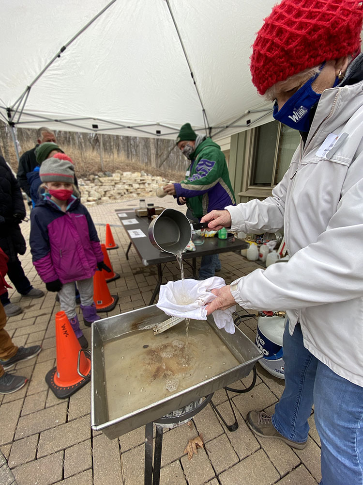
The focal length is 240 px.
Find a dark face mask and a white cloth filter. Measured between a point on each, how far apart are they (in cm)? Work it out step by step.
Dark face mask: at (299, 107), depth ≈ 59.2 cm
White cloth filter: at (194, 300), depth ≈ 82.4 cm
Gap in the image plane ≈ 59.0 cm
Depth gap = 82.4 - 59.2 = 23.2 cm
Straight-line distance = √(gap in the image plane² + depth gap²) = √(59.0² + 23.2²) = 63.4 cm
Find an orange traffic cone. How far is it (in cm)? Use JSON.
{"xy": [68, 361], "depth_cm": 111.4}
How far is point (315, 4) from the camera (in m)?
0.508
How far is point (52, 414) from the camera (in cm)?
101.1
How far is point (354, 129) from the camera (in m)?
0.522
